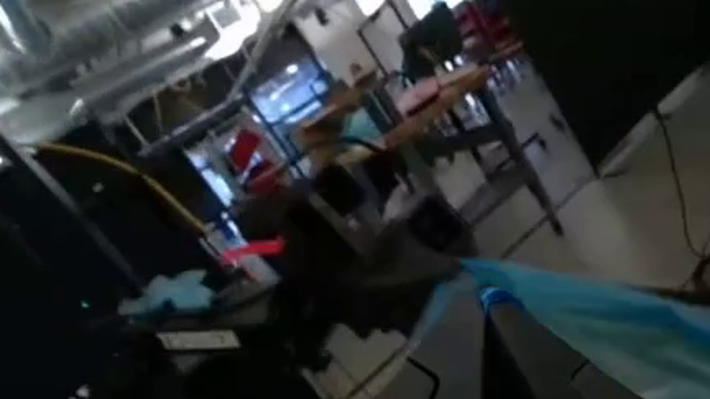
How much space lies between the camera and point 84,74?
5.034 meters

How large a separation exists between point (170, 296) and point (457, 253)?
1.088ft

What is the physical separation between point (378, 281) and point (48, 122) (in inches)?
204.63

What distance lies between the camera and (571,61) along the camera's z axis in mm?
3196

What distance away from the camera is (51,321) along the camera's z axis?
7.299 ft

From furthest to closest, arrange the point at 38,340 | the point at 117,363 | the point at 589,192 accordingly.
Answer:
the point at 589,192 > the point at 38,340 > the point at 117,363

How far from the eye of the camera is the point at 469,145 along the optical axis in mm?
3062

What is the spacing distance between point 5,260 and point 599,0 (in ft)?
11.152

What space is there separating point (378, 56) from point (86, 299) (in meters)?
3.425

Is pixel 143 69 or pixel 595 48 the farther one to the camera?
pixel 143 69

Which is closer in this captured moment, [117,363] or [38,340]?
[117,363]

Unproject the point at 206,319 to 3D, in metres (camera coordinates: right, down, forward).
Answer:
(-0.143, 0.117, 0.532)

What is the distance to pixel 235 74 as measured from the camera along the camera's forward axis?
17.892ft

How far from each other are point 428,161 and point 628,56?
151.4 centimetres

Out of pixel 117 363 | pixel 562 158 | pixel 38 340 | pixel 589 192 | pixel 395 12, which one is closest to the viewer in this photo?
pixel 117 363

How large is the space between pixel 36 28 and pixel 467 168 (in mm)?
3132

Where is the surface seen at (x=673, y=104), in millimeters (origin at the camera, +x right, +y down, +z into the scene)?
(2254, -685, 3536)

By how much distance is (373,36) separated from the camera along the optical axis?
16.047 ft

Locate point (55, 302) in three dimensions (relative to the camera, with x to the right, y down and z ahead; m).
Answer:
(-1.181, 0.416, 2.244)

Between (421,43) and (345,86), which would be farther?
(421,43)

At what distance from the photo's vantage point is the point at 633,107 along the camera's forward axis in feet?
10.927

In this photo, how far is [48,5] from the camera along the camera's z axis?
4.278m

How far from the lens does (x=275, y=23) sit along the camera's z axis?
532.3cm
